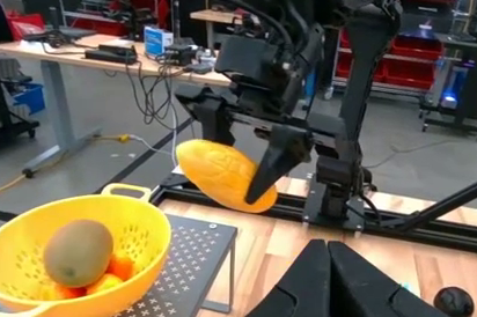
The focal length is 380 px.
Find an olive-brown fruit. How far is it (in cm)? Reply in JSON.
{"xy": [78, 250], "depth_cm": 30.6}
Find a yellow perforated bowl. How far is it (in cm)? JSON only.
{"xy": [10, 273], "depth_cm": 32.9}
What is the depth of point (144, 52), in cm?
216.2
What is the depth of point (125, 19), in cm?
256.2
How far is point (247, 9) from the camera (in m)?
0.328
